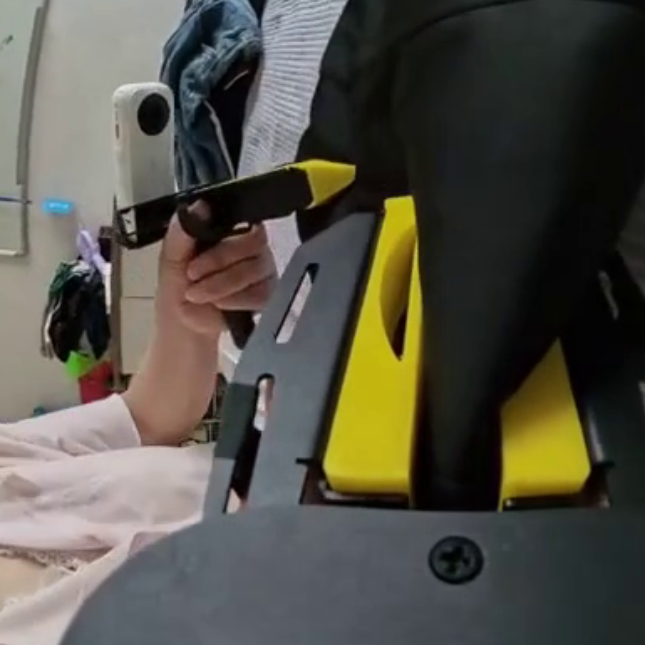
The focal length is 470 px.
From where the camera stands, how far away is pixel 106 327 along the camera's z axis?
1959mm

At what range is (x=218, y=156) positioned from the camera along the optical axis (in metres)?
0.866

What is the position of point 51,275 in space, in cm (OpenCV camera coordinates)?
(-134.3, -15.0, 219.5)

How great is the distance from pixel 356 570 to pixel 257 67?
2.936 feet

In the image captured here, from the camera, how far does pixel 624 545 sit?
46mm

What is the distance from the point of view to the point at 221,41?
755mm

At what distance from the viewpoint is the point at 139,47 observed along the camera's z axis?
181.5cm

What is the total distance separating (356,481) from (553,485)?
1.12 inches

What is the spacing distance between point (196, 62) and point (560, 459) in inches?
35.49

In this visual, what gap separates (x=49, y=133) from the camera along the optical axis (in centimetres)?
188.8

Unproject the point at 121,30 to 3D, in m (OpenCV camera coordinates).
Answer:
(-0.969, -1.170, 1.759)

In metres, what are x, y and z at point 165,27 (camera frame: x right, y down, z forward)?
(-0.780, -1.216, 1.799)

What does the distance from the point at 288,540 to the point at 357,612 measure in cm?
1.2

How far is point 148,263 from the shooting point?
1.710m

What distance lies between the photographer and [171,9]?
1.761 m

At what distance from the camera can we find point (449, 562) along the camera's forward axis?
0.055 metres
